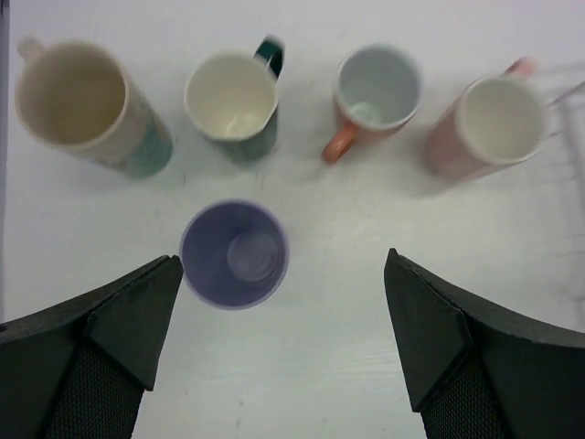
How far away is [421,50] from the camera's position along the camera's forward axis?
0.433 m

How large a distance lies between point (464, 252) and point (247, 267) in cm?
25.0

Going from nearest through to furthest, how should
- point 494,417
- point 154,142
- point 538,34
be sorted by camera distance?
point 494,417
point 154,142
point 538,34

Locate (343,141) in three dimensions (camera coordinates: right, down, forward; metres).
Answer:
(0.042, -0.076, 0.335)

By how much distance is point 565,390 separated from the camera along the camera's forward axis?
2.18 inches

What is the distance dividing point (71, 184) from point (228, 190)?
0.610ft

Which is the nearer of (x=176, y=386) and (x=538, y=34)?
(x=176, y=386)

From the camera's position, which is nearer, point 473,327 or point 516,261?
point 473,327

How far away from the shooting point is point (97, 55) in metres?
0.290

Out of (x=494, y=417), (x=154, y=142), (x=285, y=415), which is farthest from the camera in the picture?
(x=285, y=415)

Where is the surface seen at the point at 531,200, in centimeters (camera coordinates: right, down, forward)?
(27.4, -2.5, 41.4)

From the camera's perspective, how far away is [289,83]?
1.405 ft

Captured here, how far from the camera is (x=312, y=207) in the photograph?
412 mm

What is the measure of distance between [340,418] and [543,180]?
0.360 meters

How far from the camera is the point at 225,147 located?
0.329m

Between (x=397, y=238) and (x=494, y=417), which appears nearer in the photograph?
(x=494, y=417)

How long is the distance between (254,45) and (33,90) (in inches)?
9.60

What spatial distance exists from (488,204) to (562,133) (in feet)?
0.422

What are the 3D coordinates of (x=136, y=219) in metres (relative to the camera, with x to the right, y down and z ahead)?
(-0.187, -0.003, 0.411)

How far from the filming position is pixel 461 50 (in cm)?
43.3

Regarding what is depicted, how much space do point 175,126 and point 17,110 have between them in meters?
0.164

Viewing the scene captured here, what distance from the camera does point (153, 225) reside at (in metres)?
0.410

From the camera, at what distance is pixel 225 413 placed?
0.389 metres
